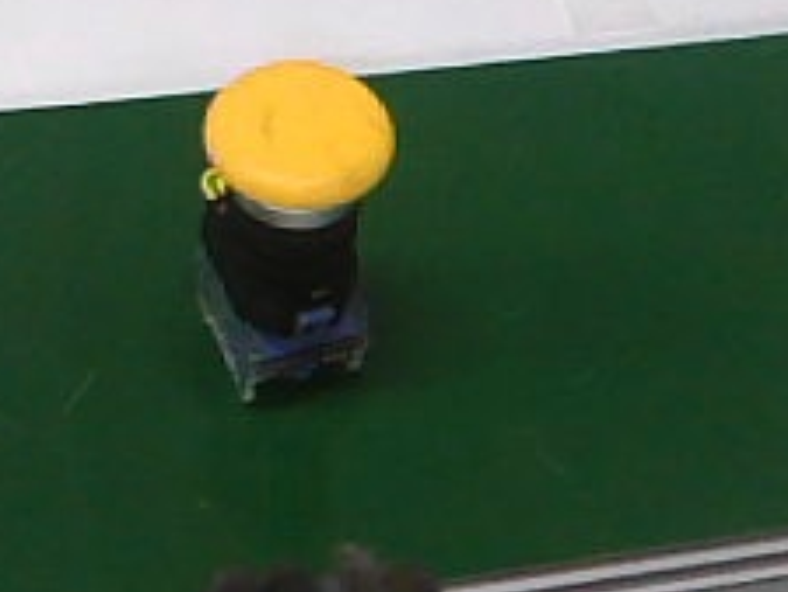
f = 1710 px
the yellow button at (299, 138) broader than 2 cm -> Yep.
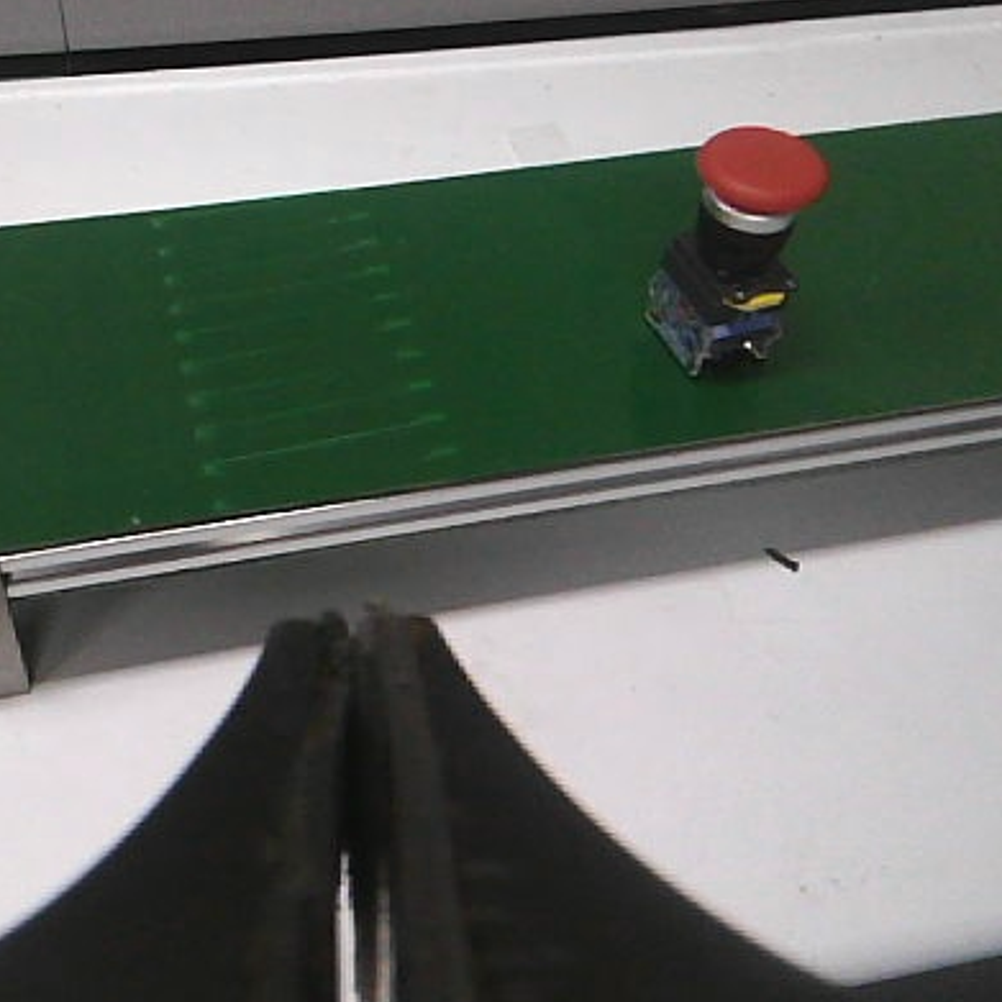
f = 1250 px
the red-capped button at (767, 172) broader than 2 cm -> Yep.
